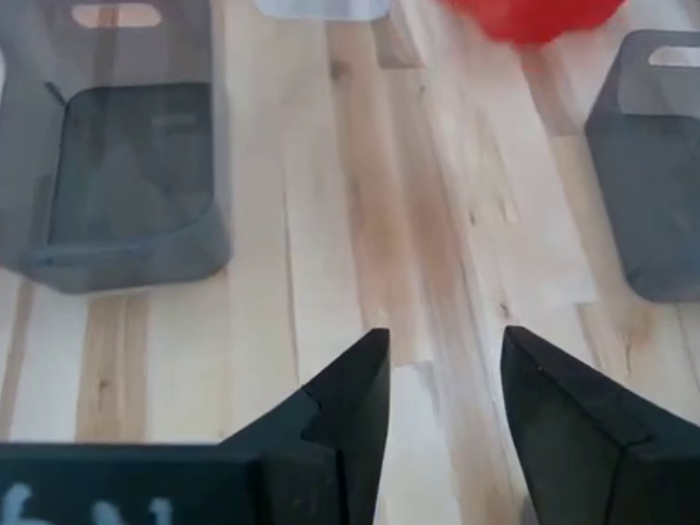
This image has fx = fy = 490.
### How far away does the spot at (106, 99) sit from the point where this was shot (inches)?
I'd estimate 16.5 inches.

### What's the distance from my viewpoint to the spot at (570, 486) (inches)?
Depth: 2.7 inches.

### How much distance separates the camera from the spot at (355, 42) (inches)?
That's 17.7 inches.

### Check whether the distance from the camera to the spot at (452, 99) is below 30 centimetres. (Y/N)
N

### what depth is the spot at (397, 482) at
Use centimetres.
Maybe 29.8 centimetres.

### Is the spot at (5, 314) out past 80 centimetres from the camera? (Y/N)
N

